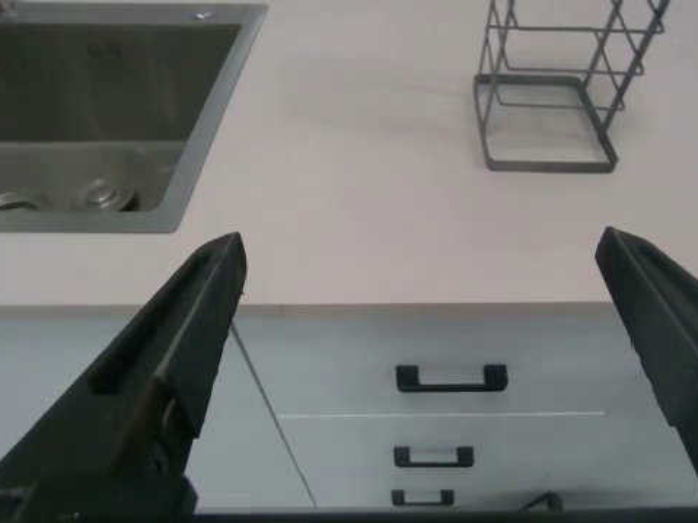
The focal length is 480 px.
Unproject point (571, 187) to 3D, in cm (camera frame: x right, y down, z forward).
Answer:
(20.4, -6.8, 41.9)

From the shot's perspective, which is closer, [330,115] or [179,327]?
[179,327]

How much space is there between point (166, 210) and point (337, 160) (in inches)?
6.15

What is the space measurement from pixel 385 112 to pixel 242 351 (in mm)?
283

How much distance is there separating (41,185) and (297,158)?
50.1 cm

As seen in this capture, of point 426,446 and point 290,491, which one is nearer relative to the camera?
point 426,446

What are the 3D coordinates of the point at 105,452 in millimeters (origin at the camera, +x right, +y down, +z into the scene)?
(-35, 27, 70)

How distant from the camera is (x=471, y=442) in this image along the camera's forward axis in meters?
0.612

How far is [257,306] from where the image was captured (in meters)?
0.354

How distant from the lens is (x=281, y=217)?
40.5 cm

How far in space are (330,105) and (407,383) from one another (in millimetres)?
303

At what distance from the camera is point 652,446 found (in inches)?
24.42

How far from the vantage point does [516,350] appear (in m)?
0.419

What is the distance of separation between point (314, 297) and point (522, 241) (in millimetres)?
174

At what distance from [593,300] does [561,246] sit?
0.055m

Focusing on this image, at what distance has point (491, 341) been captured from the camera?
0.405m

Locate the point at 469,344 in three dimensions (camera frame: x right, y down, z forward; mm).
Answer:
(106, 73, 409)

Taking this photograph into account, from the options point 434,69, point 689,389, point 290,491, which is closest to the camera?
point 689,389

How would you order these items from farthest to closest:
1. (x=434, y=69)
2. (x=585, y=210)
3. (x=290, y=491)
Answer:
(x=290, y=491), (x=434, y=69), (x=585, y=210)

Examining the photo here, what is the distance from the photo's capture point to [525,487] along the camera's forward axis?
0.777m

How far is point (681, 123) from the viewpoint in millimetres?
486

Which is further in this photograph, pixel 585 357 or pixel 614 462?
pixel 614 462

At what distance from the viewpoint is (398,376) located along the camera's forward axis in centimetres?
45.0
